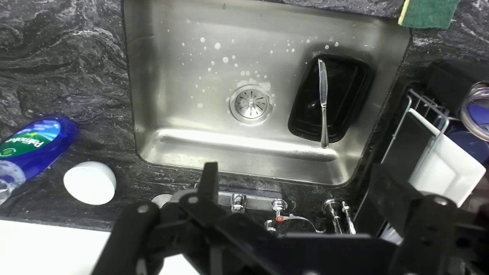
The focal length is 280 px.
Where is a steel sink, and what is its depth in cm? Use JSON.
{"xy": [172, 91], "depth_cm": 74.7}
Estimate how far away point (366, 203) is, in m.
0.63
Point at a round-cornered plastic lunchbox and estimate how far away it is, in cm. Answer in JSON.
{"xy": [345, 89], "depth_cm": 70.2}
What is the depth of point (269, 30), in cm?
65.0
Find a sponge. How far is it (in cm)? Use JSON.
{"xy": [431, 13], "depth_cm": 46.7}
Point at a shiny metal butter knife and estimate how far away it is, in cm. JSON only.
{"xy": [323, 89], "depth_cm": 70.5}
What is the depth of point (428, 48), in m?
0.52
